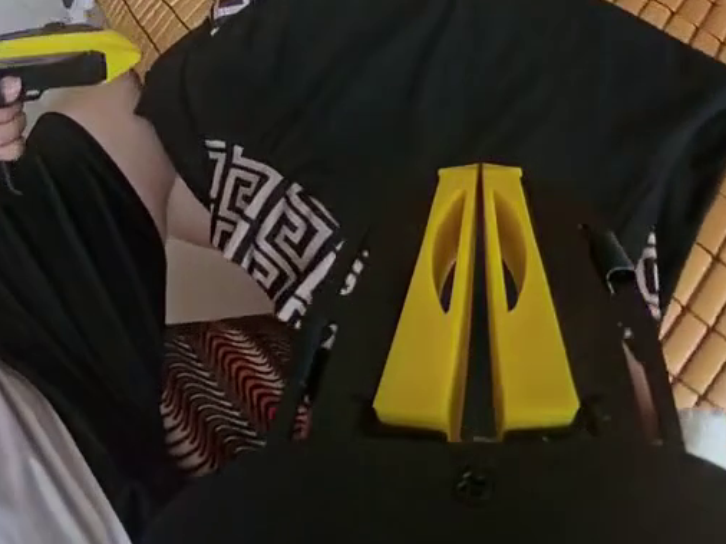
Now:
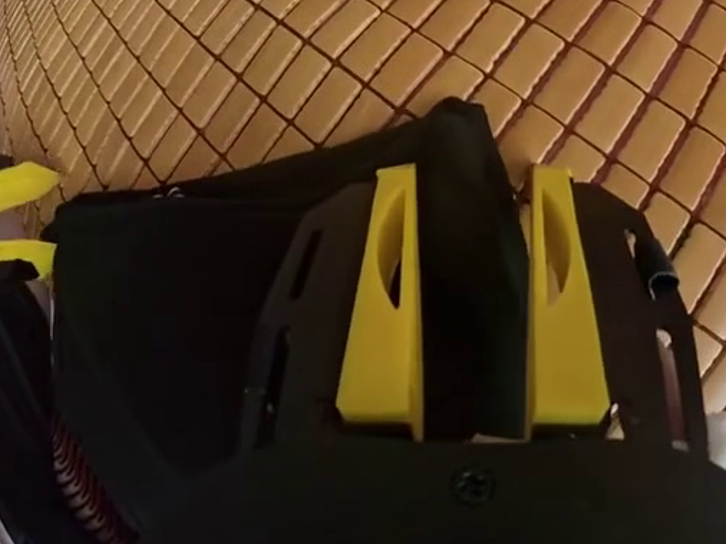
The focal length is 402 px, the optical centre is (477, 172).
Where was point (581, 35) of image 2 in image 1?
[704, 24]
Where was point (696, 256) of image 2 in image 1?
out of view
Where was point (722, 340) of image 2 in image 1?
out of view
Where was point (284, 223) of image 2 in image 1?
[536, 119]
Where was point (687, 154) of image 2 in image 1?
out of view
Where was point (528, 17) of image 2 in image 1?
[672, 12]
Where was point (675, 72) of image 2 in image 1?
out of view
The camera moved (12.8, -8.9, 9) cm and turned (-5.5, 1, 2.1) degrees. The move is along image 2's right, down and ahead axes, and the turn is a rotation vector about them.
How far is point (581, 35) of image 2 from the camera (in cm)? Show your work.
In image 1: (704, 24)
Lens distortion: too large to triangulate
Depth by eye: about 19.8 cm
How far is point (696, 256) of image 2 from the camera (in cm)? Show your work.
In image 1: out of view, so can't triangulate
Depth by eye: about 16.9 cm
